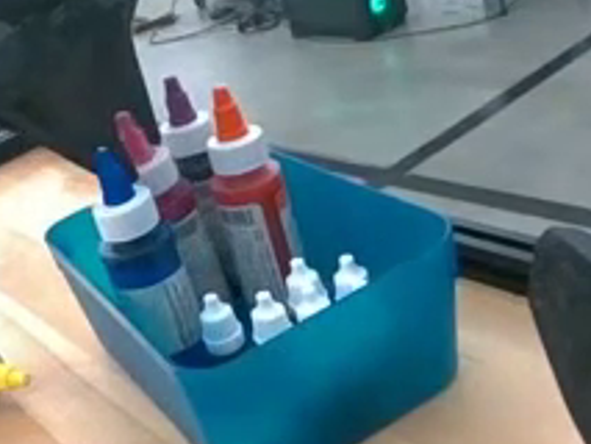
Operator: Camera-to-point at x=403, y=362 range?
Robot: The depth is 36.6 cm.
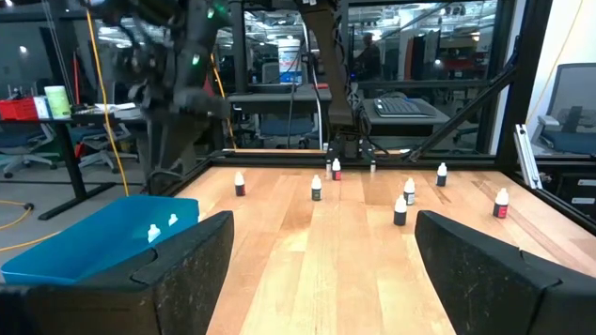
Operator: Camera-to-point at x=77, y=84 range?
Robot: The depth is 327.7 cm.
